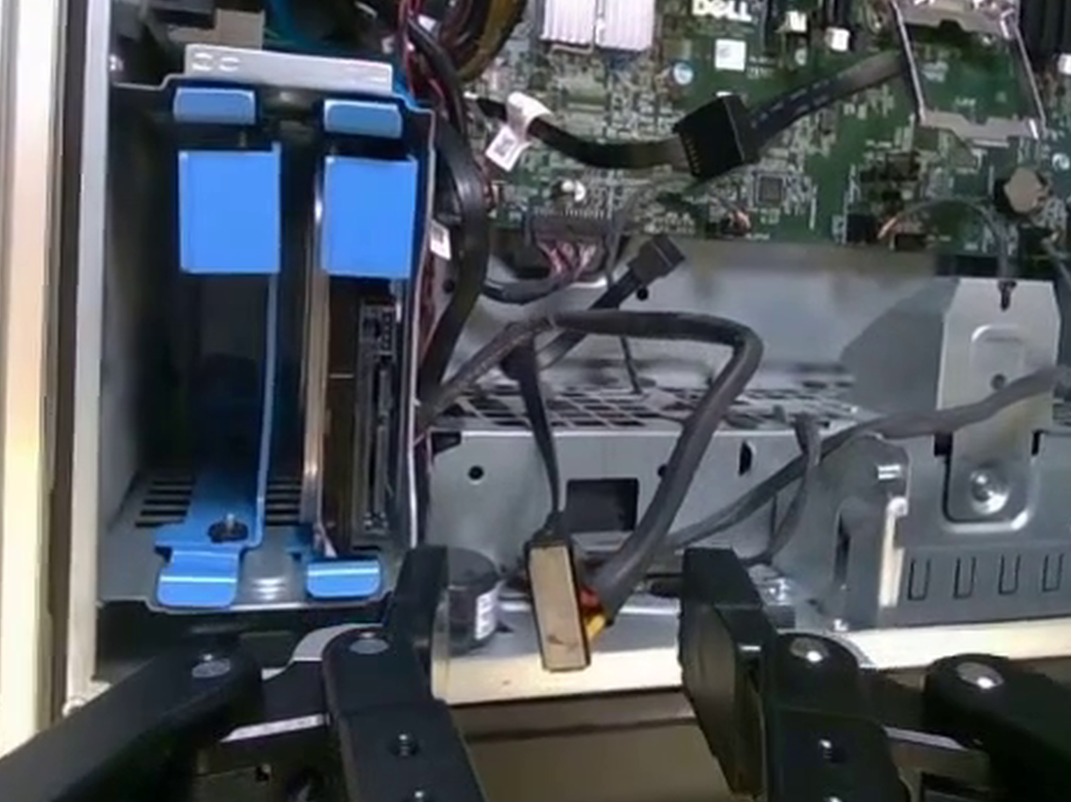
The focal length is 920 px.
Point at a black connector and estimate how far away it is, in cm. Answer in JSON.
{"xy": [717, 135], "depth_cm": 17.4}
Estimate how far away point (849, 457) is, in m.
0.257
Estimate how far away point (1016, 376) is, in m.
0.314
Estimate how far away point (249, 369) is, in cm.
33.9
